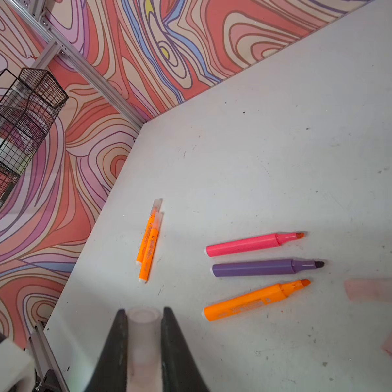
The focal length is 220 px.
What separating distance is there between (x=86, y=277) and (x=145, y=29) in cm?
62.7

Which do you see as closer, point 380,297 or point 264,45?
point 380,297

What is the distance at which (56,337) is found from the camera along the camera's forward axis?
0.46 m

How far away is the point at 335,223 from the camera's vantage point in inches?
10.72

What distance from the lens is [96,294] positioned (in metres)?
0.45

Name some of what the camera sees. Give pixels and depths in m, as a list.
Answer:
- held cap (143, 340): 0.075 m

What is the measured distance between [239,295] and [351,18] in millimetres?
443

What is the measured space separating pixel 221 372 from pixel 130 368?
0.24m

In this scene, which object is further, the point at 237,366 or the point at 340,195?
the point at 340,195

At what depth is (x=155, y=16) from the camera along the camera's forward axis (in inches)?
20.89

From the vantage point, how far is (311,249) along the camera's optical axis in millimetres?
272

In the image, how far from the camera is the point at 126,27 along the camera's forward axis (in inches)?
22.32

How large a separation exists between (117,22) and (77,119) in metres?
0.29

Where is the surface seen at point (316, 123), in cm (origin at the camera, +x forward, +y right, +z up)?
(35.3, 15.8, 9.3)

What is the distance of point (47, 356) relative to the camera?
0.45 meters

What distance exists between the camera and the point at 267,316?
0.26 metres

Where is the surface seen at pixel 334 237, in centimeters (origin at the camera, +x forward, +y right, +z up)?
(26.6, 13.4, -3.9)

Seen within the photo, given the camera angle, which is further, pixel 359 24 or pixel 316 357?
pixel 359 24
